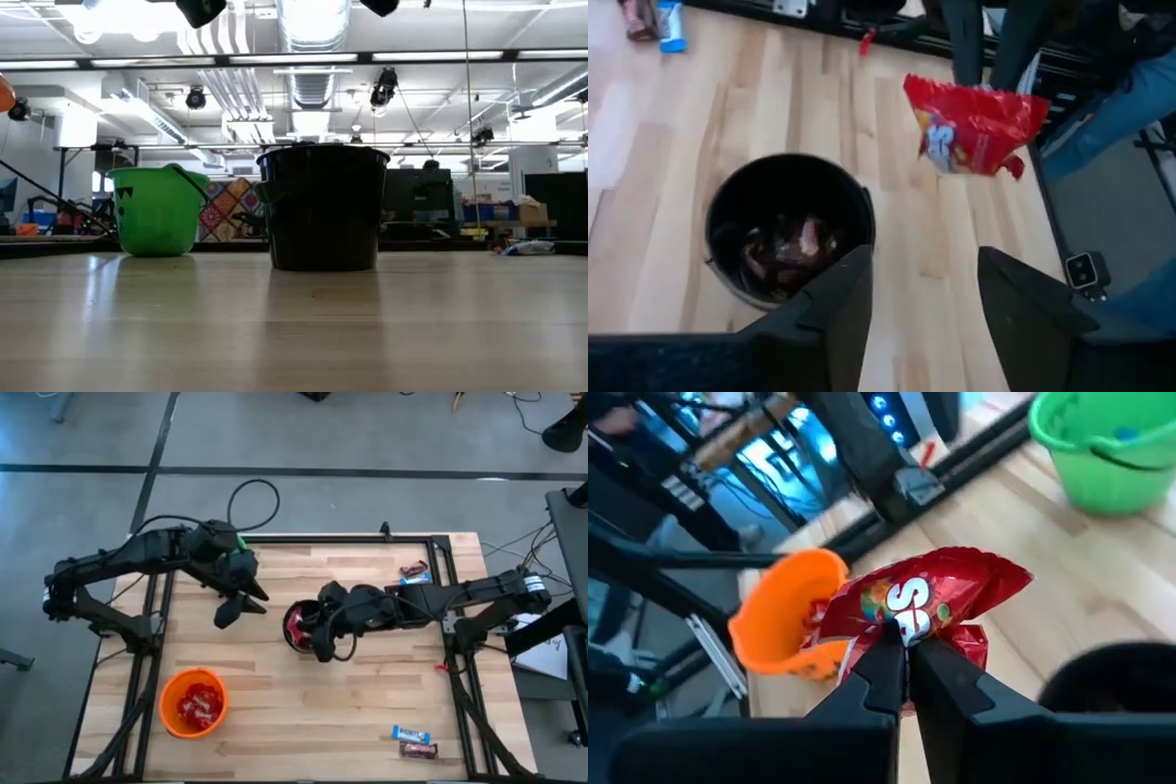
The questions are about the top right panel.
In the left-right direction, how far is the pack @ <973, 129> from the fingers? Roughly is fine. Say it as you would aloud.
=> Right two centimetres
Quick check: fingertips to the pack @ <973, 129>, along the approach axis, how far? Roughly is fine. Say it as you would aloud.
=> Five centimetres
